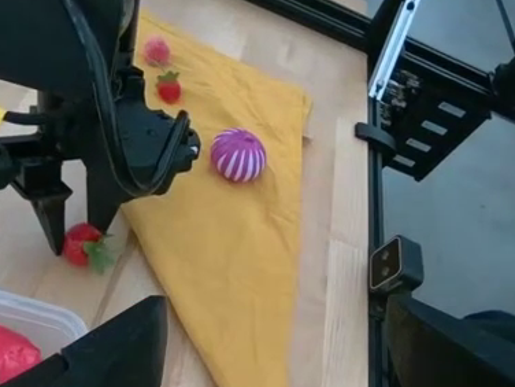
Compared with the jaws, is the red toy strawberry at (86, 251) on the left or the right?
Left
How far ahead of your fingertips is the red toy strawberry at (86, 251), counting only the way the gripper faces?
22 cm
